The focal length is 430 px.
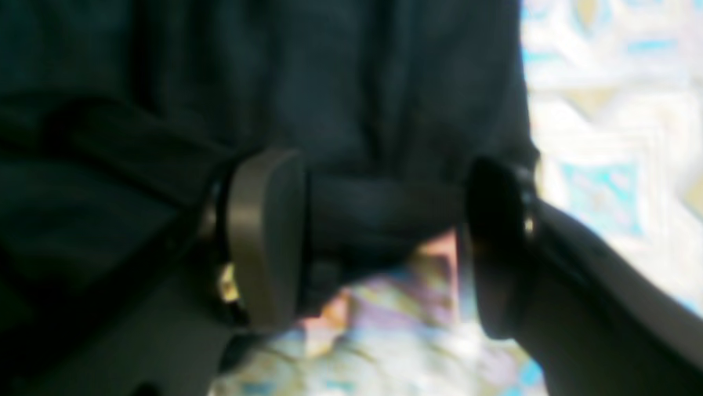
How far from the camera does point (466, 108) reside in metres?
0.133

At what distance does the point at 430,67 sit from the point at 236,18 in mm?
62

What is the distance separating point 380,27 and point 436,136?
1.48 inches

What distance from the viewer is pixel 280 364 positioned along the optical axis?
13.8 cm

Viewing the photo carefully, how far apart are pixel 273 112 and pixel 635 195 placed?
118 mm

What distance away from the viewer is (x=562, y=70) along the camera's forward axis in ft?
0.455

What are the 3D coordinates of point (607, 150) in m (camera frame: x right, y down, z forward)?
(0.084, -0.016, 0.135)

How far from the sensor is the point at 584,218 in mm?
134

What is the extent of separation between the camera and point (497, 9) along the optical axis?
14.1 centimetres

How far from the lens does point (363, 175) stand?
0.128m

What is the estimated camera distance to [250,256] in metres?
0.082

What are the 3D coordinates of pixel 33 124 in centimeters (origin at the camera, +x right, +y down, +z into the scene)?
(-9.9, -2.3, 13.9)

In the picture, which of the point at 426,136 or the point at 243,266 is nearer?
the point at 243,266

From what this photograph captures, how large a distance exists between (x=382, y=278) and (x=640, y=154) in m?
0.093

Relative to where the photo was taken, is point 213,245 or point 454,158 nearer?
point 213,245

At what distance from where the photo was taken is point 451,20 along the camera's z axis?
137 millimetres

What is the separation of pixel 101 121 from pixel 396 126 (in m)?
0.093

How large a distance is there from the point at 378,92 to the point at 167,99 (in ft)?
0.216

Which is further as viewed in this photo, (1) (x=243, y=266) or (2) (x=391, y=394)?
(2) (x=391, y=394)

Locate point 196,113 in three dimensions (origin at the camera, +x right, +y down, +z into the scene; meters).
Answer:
(-0.047, -0.026, 0.136)

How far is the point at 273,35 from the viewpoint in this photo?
0.134m
